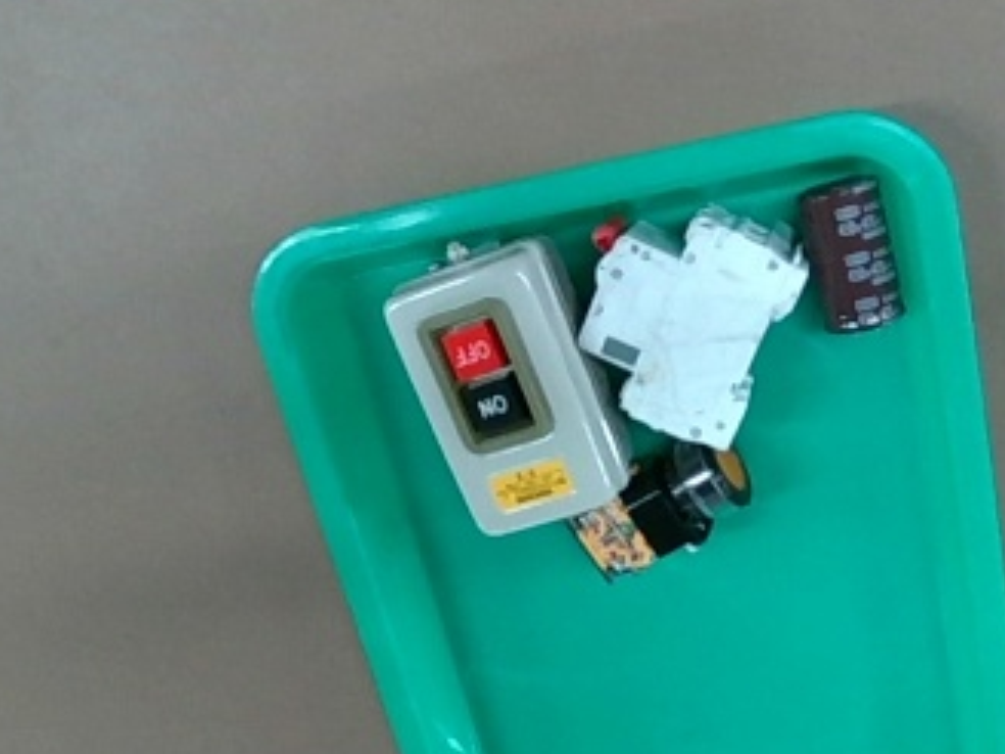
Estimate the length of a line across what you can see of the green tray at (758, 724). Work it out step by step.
Physical span ≈ 26.1 cm
Edge pixels: (346, 584), (995, 491)
Span in pixels = sqrt((995 - 346)^2 + (584 - 491)^2) = 656 px
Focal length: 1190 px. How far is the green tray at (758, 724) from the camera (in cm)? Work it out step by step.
Distance from the camera = focal length * physical span / span in pixels = 1190 * 26.1 / 656 = 47.3 cm
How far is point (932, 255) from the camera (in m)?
0.410
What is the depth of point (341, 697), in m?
0.548
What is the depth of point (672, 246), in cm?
42.2
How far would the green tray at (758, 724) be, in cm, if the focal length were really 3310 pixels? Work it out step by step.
Distance from the camera = focal length * physical span / span in pixels = 3310 * 26.1 / 656 = 131.7 cm
